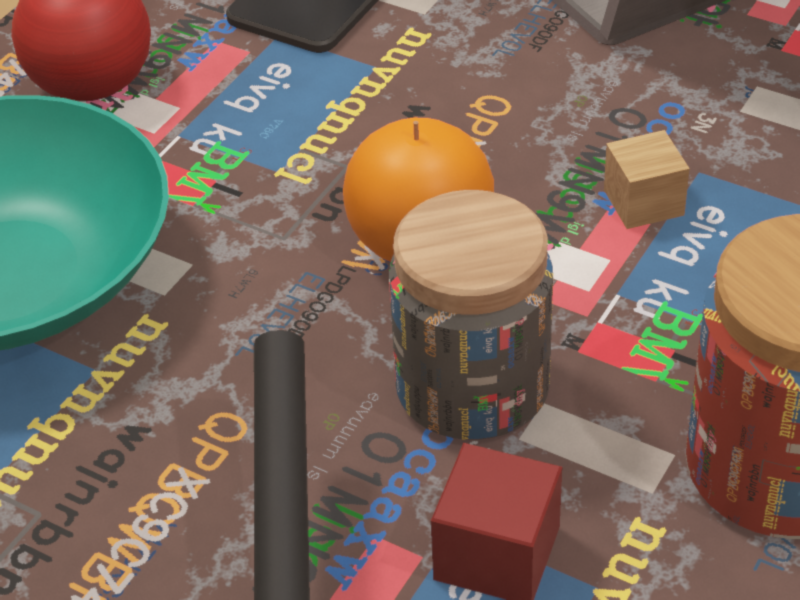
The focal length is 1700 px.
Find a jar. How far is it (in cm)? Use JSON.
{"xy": [471, 314], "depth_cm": 71.7}
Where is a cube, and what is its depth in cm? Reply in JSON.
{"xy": [496, 523], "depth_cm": 69.0}
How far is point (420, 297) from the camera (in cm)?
72.1
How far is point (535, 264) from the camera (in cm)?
71.9
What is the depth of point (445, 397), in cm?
75.3
